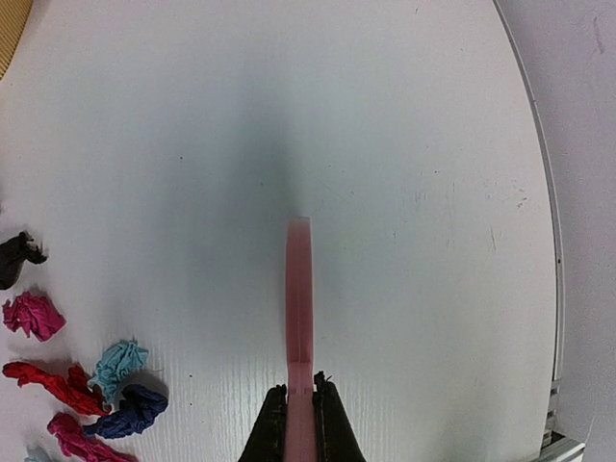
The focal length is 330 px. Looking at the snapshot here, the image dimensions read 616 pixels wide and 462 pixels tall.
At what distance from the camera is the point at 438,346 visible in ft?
0.812

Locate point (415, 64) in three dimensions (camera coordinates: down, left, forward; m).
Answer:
(-0.166, -0.113, 0.285)

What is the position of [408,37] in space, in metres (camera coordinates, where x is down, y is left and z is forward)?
(-0.202, -0.111, 0.291)

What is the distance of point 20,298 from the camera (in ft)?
0.642

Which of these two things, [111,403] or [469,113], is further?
[469,113]

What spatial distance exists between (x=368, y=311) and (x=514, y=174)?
0.206 meters

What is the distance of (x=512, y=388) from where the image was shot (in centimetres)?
25.1

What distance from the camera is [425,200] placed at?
0.264 m

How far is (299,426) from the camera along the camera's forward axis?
7.2cm

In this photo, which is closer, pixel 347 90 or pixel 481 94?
pixel 347 90

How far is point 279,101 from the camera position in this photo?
0.851 ft

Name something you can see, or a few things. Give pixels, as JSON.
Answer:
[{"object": "pink brush", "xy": [299, 308]}]

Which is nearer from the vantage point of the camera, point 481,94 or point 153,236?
point 153,236

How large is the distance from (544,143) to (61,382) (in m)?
0.523

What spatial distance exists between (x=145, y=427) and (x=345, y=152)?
0.877ft

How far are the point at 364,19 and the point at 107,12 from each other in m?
0.271

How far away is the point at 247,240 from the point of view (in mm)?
240

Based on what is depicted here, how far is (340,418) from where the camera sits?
0.236ft
